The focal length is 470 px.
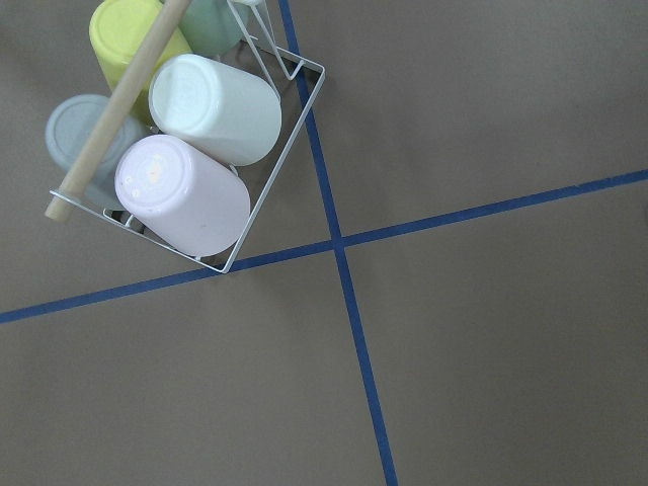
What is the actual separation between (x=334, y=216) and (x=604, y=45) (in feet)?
1.049

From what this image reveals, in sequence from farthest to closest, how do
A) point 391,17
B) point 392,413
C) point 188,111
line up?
point 391,17 → point 392,413 → point 188,111

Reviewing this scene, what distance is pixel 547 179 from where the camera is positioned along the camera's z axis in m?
0.448

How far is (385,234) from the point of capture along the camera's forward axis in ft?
1.469

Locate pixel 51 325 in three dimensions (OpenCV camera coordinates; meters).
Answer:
(-0.261, 0.076, 0.449)

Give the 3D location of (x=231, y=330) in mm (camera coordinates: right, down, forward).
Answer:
(-87, 79, 440)

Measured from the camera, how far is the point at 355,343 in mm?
434

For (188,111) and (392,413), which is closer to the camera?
(188,111)

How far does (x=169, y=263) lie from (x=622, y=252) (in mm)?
425

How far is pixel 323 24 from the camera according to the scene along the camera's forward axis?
0.484 m

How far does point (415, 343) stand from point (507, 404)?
96 mm

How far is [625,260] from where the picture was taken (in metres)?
0.434

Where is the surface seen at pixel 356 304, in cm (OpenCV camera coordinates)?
(3.0, 5.5, 43.9)

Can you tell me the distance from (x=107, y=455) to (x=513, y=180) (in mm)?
456

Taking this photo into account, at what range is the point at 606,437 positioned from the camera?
41.1 centimetres

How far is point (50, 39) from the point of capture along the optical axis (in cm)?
49.6

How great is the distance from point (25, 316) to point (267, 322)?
0.235 meters

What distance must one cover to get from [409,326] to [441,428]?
9.3cm

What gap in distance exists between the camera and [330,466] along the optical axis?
1.372ft

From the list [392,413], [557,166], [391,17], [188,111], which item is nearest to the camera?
[188,111]

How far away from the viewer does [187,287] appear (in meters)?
0.449

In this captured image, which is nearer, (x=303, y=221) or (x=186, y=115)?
(x=186, y=115)
